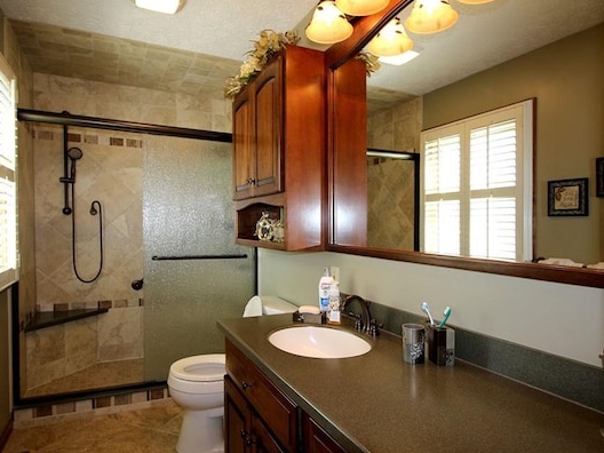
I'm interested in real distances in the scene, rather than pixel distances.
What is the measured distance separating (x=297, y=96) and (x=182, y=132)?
3.36ft

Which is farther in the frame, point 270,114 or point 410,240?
point 270,114

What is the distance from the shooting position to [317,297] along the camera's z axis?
210 cm

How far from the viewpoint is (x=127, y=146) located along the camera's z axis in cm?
331

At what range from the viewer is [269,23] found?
232 cm

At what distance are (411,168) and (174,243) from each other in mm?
1914

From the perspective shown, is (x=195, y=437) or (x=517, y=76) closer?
(x=517, y=76)

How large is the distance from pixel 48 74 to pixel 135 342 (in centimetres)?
234

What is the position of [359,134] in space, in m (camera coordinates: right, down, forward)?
(0.26, -0.42, 1.78)

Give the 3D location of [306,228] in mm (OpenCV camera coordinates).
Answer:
(16, 10, 1894)

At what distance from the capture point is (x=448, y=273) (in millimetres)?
1297

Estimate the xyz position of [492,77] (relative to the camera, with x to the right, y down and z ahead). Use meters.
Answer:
(0.56, -0.44, 1.17)

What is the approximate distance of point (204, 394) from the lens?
2017 mm

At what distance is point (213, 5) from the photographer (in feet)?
6.91

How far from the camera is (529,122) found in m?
1.06

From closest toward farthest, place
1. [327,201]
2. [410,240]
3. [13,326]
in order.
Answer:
[410,240], [327,201], [13,326]

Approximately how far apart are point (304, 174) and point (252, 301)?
101 centimetres

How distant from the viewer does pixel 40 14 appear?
7.05 feet

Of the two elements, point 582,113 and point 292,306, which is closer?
point 582,113

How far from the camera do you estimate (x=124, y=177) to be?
130 inches

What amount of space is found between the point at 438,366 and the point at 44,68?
338cm

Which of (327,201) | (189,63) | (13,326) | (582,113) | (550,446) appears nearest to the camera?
(550,446)

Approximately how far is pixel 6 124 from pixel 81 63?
1084 millimetres
